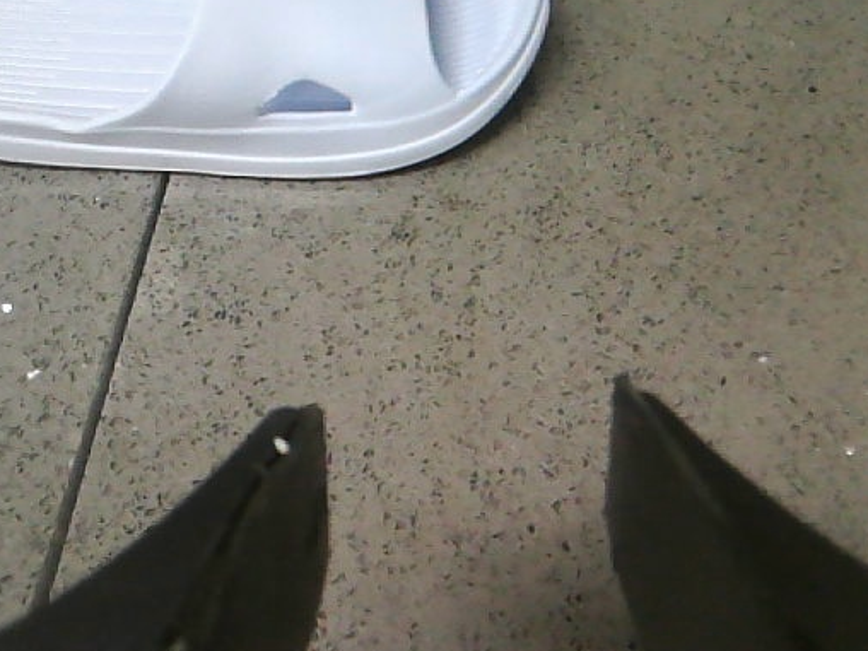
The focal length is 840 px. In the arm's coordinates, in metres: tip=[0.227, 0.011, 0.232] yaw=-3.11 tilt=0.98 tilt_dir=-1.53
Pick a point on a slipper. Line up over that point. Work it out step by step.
Slipper: pixel (291, 40)
Spot straight below the gripper: (480, 637)
Error right in the image ≈ -0.055 m
Error up in the image ≈ 0.169 m
Image right, in the arm's axes = (cos(yaw), sin(yaw)) = (cos(-3.11), sin(-3.11)) = (-1.000, -0.032)
Image up, in the arm's axes = (-sin(yaw), cos(yaw)) = (0.032, -1.000)
Move = error right * image right + error up * image up = -0.055 * (-1.000, -0.032) + 0.169 * (0.032, -1.000) = (0.060, -0.167) m
New position = tip + move = (0.227, 0.011) + (0.060, -0.167) = (0.287, -0.156) m
Distance to move = sqrt(0.060^2 + (-0.167)^2) = 0.177 m
Lined up before moving (within 0.02 m)? 0.177 >= 0.02, so no
